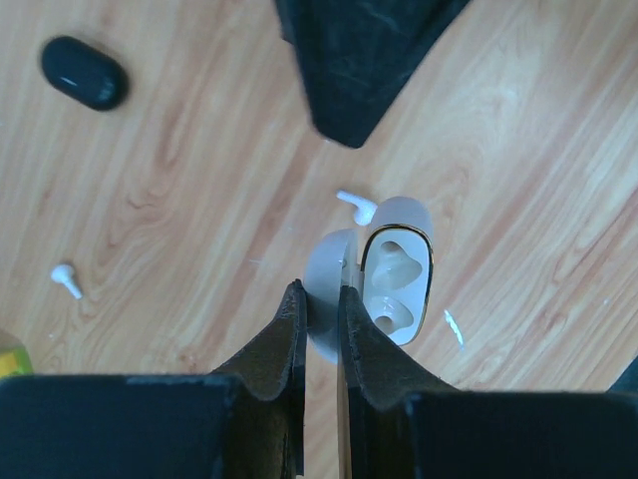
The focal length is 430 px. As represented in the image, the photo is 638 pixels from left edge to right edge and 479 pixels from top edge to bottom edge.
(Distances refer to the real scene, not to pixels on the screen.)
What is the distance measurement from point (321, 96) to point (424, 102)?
0.216 m

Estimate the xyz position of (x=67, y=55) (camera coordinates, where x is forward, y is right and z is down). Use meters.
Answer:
(0.303, -0.175, -0.128)

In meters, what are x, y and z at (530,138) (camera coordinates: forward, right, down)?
(0.272, 0.136, -0.065)

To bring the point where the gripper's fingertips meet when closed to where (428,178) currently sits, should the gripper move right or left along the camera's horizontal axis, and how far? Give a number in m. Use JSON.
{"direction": "right", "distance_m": 0.072}

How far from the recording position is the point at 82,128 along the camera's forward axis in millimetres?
337

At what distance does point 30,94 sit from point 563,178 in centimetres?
39.6

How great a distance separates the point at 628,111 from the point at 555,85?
46 millimetres

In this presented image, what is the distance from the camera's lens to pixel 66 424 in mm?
32

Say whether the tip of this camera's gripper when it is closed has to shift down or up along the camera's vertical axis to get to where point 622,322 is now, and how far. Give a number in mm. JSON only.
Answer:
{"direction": "down", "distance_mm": 37}

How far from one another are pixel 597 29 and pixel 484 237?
0.461 ft

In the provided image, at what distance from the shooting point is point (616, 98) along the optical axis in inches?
10.13

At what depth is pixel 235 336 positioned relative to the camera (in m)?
0.345

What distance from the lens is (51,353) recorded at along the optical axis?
38.8cm

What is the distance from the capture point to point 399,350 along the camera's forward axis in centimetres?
9.0

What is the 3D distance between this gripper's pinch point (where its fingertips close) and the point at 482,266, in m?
0.183

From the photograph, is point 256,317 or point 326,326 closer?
point 326,326

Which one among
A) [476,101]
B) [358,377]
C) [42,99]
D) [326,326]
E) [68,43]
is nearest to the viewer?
[358,377]

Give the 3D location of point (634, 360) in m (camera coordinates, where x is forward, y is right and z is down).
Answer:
(0.295, 0.223, 0.086)

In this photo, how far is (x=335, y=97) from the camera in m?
0.087

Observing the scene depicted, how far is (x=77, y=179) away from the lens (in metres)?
0.347

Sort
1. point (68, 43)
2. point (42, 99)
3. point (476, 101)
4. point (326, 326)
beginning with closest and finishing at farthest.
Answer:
point (326, 326) → point (476, 101) → point (68, 43) → point (42, 99)

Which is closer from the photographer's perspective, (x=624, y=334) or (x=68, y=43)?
(x=624, y=334)

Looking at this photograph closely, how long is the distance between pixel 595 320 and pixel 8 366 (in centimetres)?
47.0

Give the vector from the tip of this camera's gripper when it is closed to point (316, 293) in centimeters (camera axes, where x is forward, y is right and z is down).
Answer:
(-2.0, -0.3, -0.3)

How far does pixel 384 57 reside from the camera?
0.272ft

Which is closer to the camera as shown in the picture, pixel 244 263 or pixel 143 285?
pixel 244 263

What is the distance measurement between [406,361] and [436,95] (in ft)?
0.773
